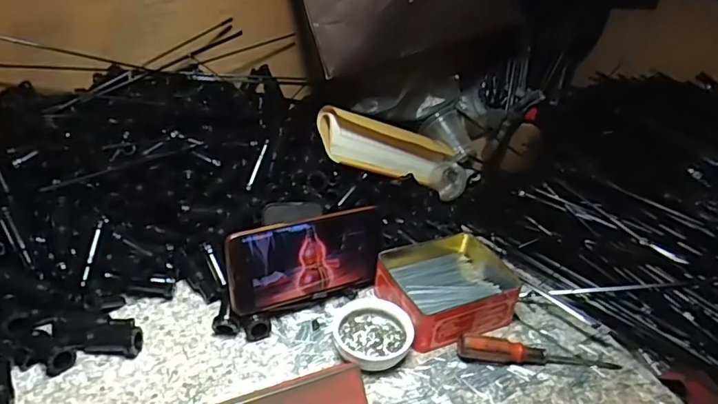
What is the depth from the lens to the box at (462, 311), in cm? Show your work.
Edge pixels: (376, 296), (498, 255)
Real size across the view ≈ 13.1 cm
Size in pixels = sqrt((498 - 376)^2 + (296 - 255)^2) = 129 px
Focal length ≈ 520 px
Distance from the camera = focal length * real size / size in pixels = 520 * 13.1 / 129 = 52.8 cm
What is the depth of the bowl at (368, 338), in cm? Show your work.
Edge pixels: (332, 333), (414, 333)
Real size across the view ≈ 7.6 cm
Size in pixels = 414 - 332 = 82 px
Distance from the camera = focal length * real size / size in pixels = 520 * 7.6 / 82 = 48.2 cm
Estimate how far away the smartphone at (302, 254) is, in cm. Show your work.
Edge pixels: (227, 276), (380, 246)
Real size across the view ≈ 15.4 cm
Size in pixels = sqrt((380 - 227)^2 + (276 - 246)^2) = 156 px
Distance from the camera = focal length * real size / size in pixels = 520 * 15.4 / 156 = 51.3 cm
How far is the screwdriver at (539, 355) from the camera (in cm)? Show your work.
Edge pixels: (457, 350), (622, 367)
Real size across the view ≈ 15.3 cm
Size in pixels = sqrt((622 - 457)^2 + (367 - 350)^2) = 166 px
Distance from the camera = focal length * real size / size in pixels = 520 * 15.3 / 166 = 47.9 cm
